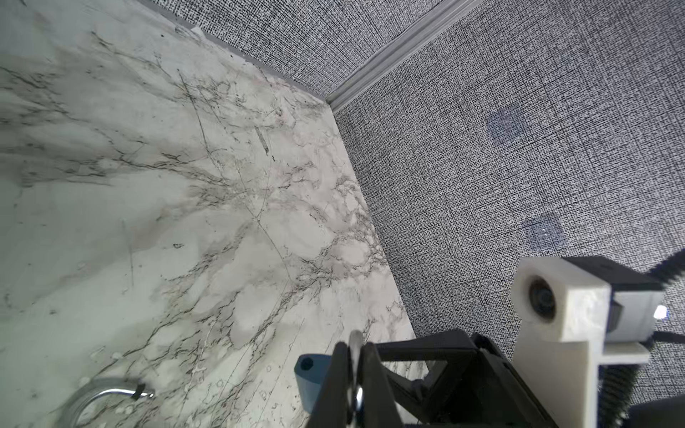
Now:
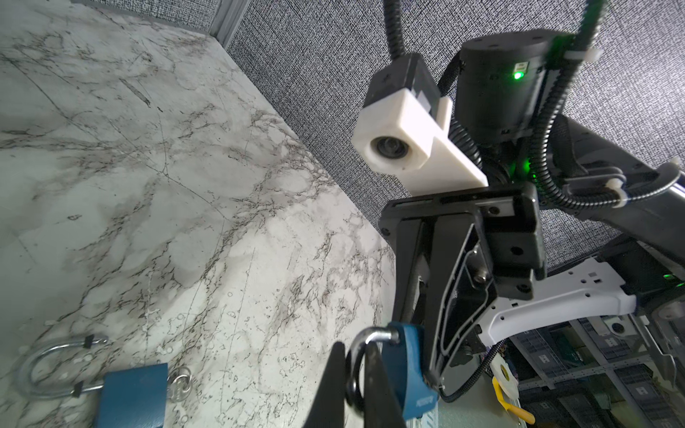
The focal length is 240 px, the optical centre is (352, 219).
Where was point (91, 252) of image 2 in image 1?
[177, 285]
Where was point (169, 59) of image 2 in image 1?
[293, 116]
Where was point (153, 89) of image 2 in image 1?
[274, 140]
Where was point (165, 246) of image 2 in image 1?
[233, 296]
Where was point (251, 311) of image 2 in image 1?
[281, 397]
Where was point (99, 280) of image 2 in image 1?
[171, 318]
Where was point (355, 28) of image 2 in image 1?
[454, 138]
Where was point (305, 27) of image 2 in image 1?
[408, 121]
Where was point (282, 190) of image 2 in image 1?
[342, 260]
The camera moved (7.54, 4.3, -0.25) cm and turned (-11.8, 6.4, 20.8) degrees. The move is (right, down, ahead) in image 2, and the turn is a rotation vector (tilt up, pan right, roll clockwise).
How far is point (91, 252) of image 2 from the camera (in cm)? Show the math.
In image 1: (177, 285)
Lens distortion: small
With the camera's turn undone = (177, 285) rotated by (11.8, -6.4, -20.8) degrees = (174, 301)
Shift in x = 174 − 91 = 83 px
Pixels from centre = 174 − 352 = -178 px
Depth = (focal length × move right − pixels from centre × move ahead) / shift = (240 × 7.54 − (-178) × (-0.25)) / 83 = (1809.6 − 44.5) / 83 = 1765.1 / 83 = 21.3 cm
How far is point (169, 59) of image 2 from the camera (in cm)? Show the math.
In image 1: (293, 116)
Lens distortion: small, but non-square pixels can throw off triangulation
Depth by eye ≈ 41.8 cm
